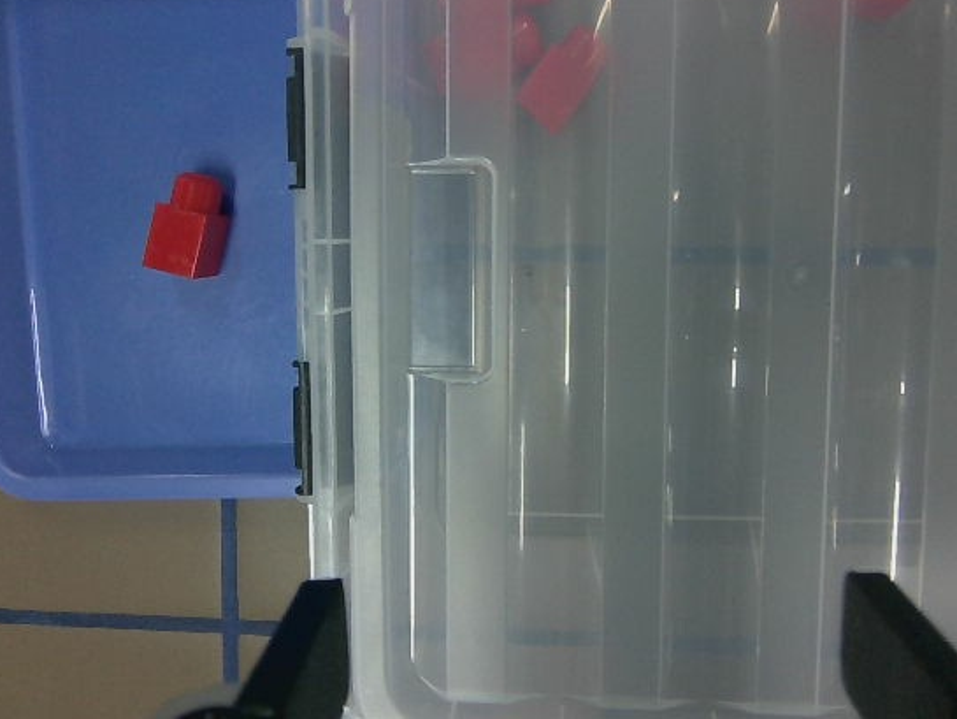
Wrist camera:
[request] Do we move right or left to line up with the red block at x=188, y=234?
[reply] left
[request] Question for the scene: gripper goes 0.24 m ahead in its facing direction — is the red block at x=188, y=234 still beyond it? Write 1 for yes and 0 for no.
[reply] 1
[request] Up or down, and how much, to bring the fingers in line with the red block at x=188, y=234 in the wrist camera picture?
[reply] up by 0.062 m
